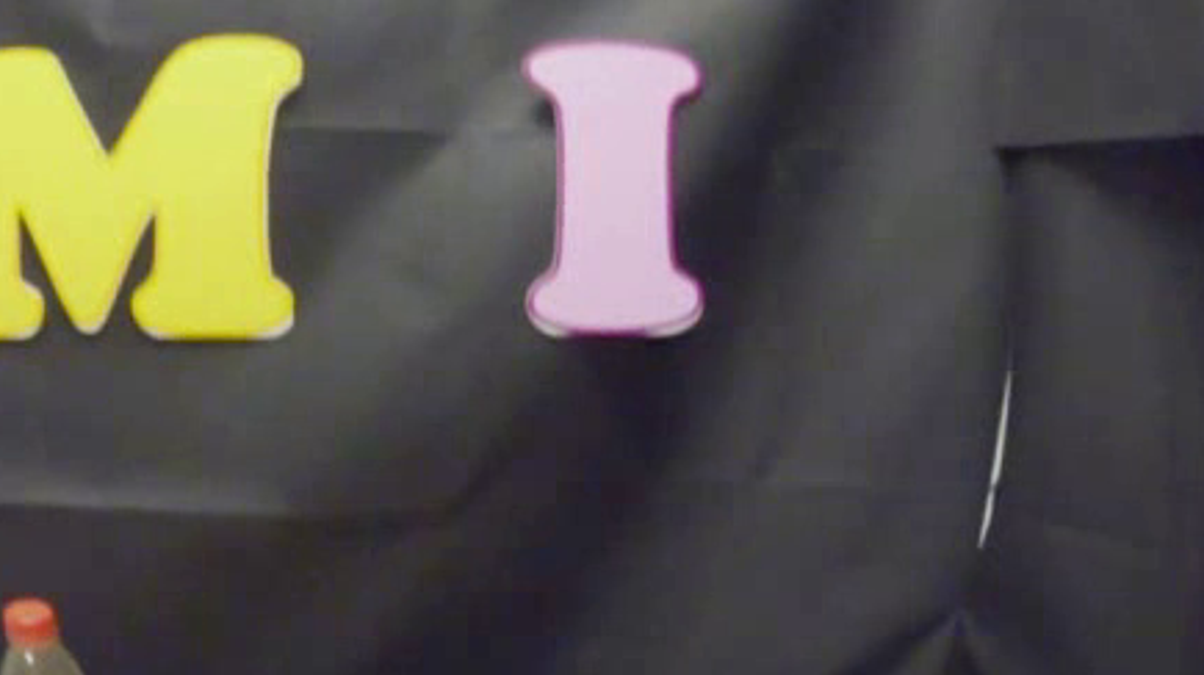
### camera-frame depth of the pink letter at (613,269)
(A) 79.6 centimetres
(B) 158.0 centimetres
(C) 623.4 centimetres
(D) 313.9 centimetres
A

